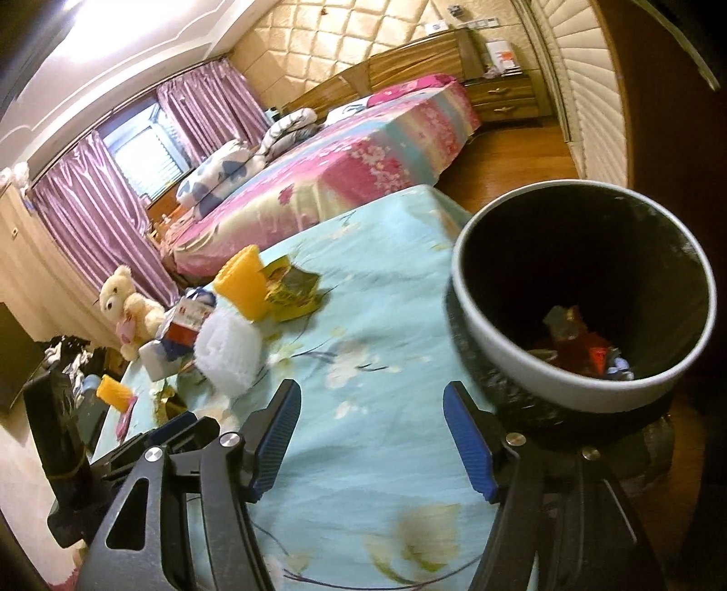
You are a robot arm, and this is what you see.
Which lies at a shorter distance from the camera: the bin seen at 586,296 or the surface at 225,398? The nearer one is the bin seen at 586,296.
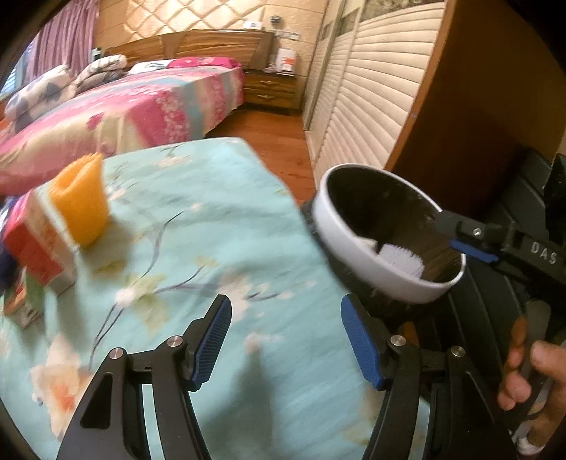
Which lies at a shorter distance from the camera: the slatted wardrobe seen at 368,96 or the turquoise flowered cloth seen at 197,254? The nearer one is the turquoise flowered cloth.
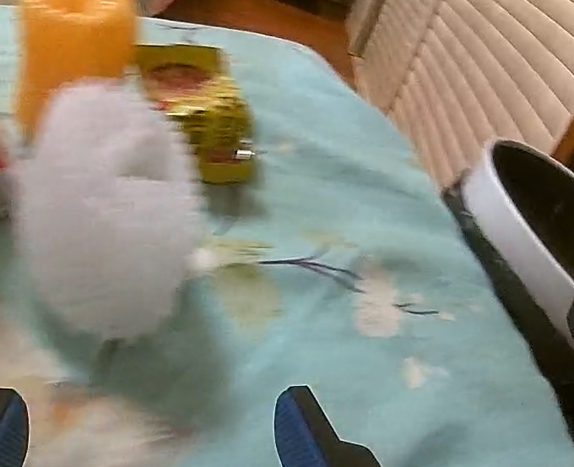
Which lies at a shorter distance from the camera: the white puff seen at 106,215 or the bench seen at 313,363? The nearer one is the white puff.
